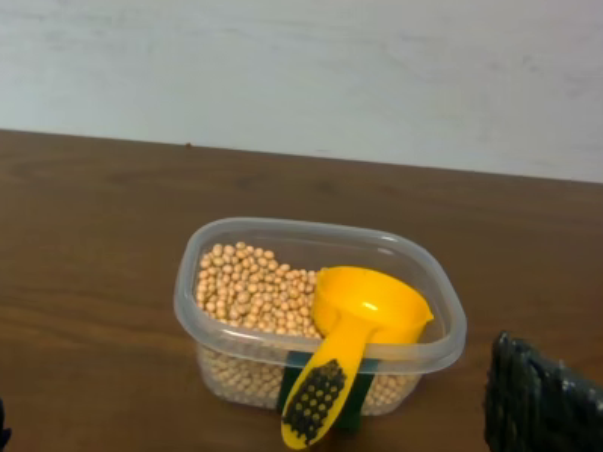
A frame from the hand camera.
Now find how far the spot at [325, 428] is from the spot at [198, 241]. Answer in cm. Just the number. 14.7
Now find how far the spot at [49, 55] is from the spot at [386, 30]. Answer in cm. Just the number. 38.3
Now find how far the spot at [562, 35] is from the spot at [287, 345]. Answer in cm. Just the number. 52.7
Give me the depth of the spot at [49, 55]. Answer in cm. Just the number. 52.7
